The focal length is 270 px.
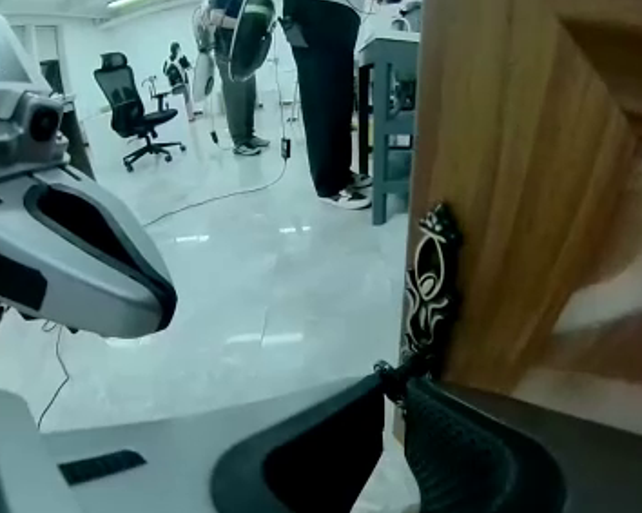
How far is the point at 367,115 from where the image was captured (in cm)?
154.2

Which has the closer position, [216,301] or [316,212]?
[216,301]

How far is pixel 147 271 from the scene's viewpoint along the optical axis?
13.6cm

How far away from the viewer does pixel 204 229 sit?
1385 mm

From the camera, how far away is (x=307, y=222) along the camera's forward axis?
129.4 cm

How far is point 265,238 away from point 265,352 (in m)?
0.587

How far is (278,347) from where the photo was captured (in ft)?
2.525

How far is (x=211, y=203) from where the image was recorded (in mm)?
1613

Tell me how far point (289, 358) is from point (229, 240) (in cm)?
71.0

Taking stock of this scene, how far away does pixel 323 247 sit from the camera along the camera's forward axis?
1118 millimetres

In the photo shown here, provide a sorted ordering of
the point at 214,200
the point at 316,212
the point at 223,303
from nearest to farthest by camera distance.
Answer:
1. the point at 223,303
2. the point at 316,212
3. the point at 214,200

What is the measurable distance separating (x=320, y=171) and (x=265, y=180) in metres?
0.611

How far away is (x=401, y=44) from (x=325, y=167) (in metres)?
0.650

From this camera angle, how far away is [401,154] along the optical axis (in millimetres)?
1214

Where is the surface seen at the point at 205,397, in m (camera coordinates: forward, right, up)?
(0.668, -0.307, -0.355)

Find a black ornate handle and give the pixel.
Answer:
(432, 271)

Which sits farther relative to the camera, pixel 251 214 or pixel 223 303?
pixel 251 214

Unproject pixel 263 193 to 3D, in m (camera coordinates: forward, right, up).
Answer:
(1.633, -0.344, 0.370)
